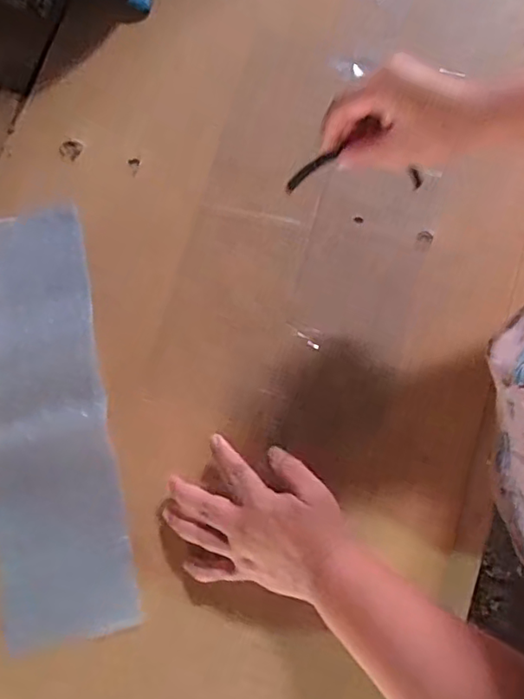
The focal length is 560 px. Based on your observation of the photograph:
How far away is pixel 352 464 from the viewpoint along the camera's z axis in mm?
470

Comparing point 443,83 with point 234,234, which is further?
point 234,234

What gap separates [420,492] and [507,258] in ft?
0.720

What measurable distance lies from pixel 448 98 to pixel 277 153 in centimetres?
22.7

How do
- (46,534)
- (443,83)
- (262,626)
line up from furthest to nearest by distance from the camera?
(46,534)
(262,626)
(443,83)

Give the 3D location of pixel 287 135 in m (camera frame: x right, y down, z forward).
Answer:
(0.029, -0.211, 0.529)

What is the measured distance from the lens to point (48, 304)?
549 mm

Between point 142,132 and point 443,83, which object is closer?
point 443,83

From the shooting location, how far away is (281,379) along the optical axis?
0.496 metres

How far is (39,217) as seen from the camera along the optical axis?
0.568 metres

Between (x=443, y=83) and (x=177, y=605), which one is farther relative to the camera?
(x=177, y=605)

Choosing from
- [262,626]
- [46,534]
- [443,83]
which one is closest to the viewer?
[443,83]

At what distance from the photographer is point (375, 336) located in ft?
1.602

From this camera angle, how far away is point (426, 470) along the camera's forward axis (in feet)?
1.520

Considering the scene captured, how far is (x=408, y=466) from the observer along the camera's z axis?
0.466 metres

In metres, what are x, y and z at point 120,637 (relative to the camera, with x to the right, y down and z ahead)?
(-0.103, 0.227, 0.498)

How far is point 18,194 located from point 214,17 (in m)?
0.255

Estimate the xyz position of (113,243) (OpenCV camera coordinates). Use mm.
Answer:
(-130, -104, 554)

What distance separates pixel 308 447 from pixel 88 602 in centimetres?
21.6

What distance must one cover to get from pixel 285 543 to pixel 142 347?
0.711ft

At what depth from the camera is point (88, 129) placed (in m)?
0.570

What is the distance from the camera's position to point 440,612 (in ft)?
1.217

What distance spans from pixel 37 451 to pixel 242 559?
0.662 ft
